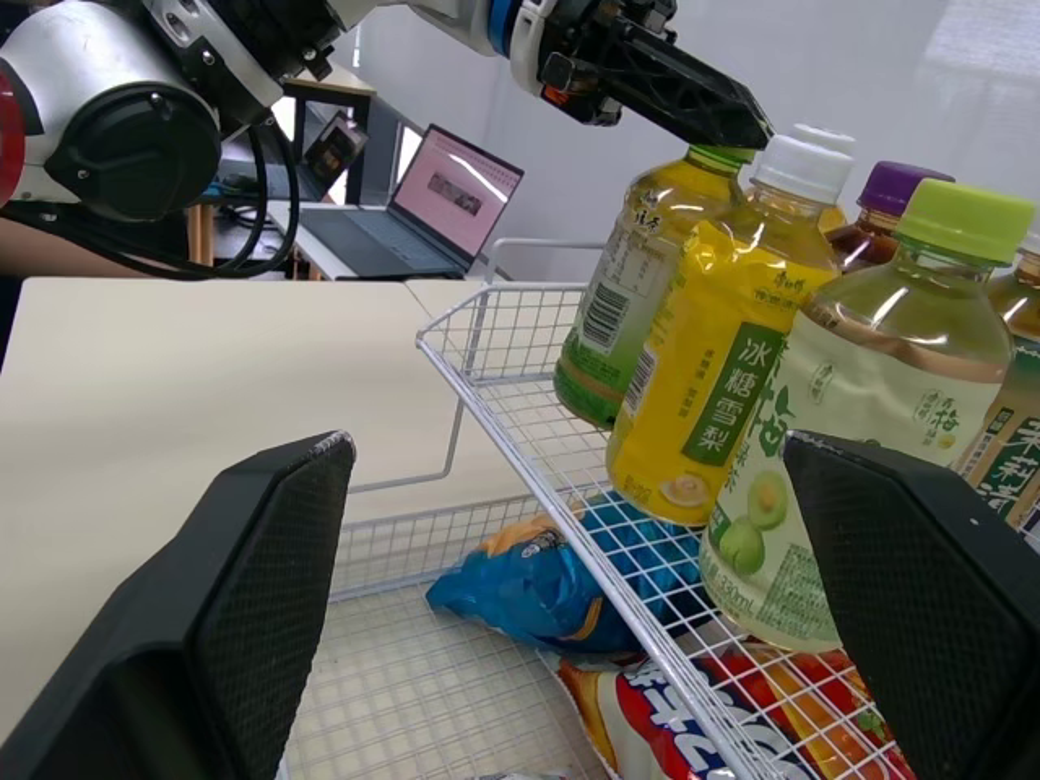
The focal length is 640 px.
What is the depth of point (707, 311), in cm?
22.0
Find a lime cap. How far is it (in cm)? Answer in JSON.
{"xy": [977, 223], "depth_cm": 16.2}
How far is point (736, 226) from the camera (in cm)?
21.9
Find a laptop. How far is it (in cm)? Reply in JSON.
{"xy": [457, 187], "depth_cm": 124.3}
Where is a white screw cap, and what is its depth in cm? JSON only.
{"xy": [821, 137], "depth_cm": 22.8}
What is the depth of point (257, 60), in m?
0.270
